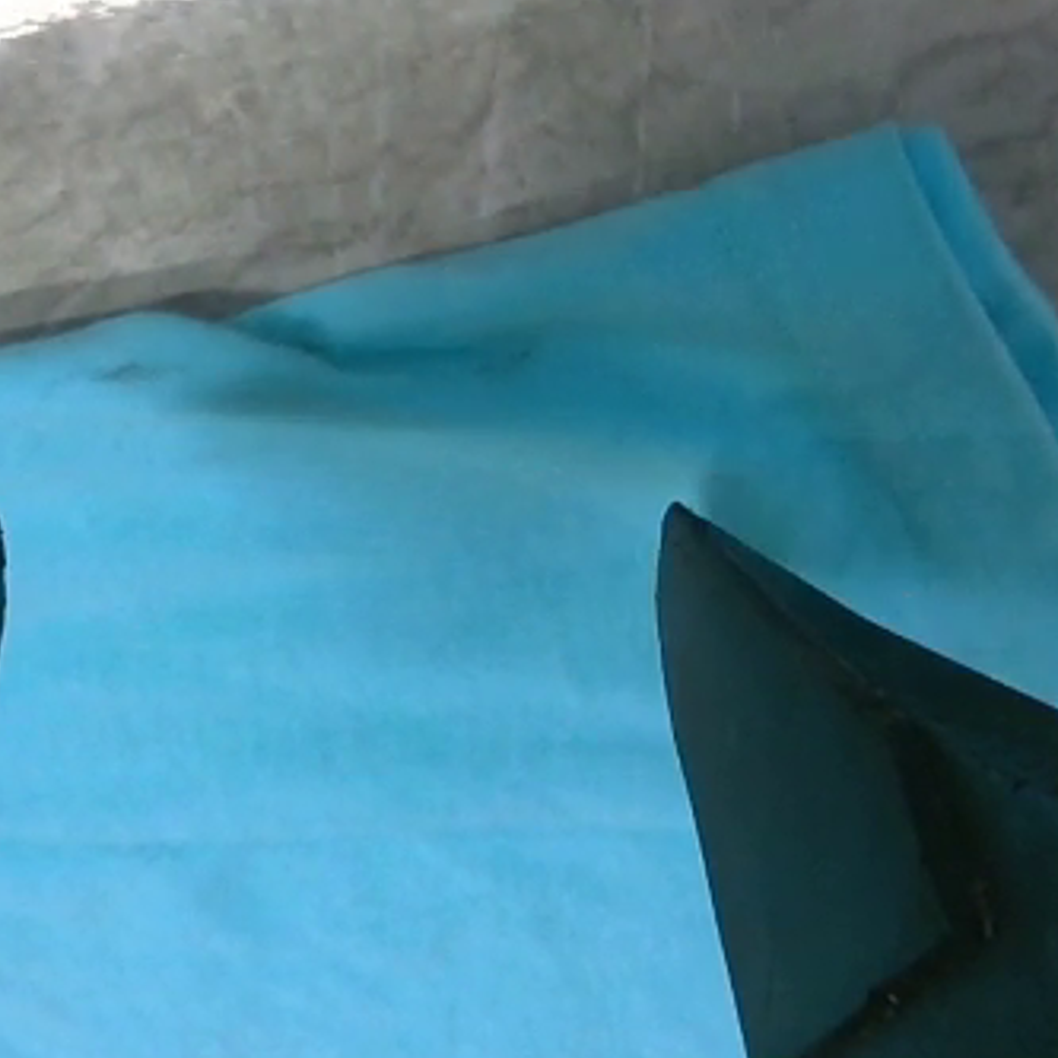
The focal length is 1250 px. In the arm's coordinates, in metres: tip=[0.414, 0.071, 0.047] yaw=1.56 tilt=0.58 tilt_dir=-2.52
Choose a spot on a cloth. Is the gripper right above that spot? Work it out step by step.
Cloth: pixel (325, 868)
Going straight down, the gripper lands at: (401, 447)
Error right in the image ~ -0.015 m
Error up in the image ~ -0.087 m
Image right, in the arm's axes = (cos(yaw), sin(yaw)) = (cos(1.56), sin(1.56)) = (0.011, 1.000)
Image up, in the arm's axes = (-sin(yaw), cos(yaw)) = (-1.000, 0.011)
Move = error right * image right + error up * image up = -0.015 * (0.011, 1.000) + (-0.087) * (-1.000, 0.011) = (0.087, -0.016) m
Target = tip + move = (0.414, 0.071) + (0.087, -0.016) = (0.501, 0.055) m
Length of the move = sqrt(0.087**2 + (-0.016)**2) = 0.088 m
Lined up (within 0.02 m)? 0.088 >= 0.02, so no
